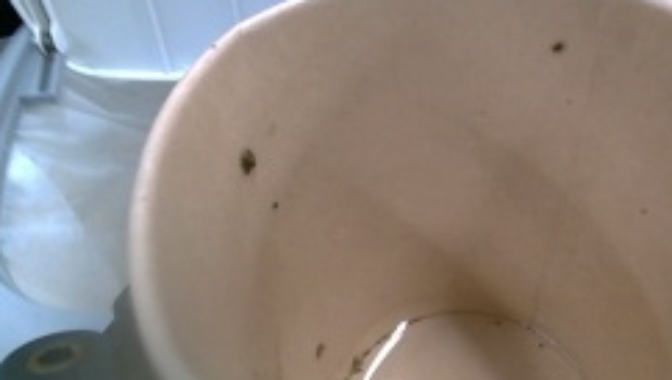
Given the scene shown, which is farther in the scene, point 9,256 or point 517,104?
point 9,256

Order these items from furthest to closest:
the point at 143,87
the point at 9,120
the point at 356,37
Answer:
1. the point at 143,87
2. the point at 9,120
3. the point at 356,37

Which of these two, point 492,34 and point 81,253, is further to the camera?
point 81,253

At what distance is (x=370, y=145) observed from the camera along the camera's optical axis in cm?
12.7

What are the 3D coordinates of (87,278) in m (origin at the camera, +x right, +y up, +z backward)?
(-0.093, -0.034, -0.239)

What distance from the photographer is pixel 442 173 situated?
0.457 ft

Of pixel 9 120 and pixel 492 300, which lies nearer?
pixel 492 300

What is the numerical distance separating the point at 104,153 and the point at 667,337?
0.821 feet

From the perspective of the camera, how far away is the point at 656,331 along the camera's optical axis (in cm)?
11.0

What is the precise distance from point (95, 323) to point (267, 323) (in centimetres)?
8.3

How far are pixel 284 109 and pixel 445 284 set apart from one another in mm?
87

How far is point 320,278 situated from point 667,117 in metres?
0.081

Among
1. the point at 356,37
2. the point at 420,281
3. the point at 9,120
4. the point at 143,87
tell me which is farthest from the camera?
the point at 143,87

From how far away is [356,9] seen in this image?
9.7cm

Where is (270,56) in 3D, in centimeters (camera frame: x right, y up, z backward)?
(-1.0, 2.0, -9.4)

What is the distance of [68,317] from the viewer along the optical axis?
0.173 metres

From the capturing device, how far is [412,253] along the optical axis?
6.31 inches

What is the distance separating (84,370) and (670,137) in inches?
3.41

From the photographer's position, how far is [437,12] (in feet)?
0.333

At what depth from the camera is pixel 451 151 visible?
0.437ft

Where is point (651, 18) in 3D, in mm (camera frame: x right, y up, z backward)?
(47, 26, -85)

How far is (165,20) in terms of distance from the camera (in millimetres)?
257

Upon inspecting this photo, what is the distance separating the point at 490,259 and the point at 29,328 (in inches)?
5.02
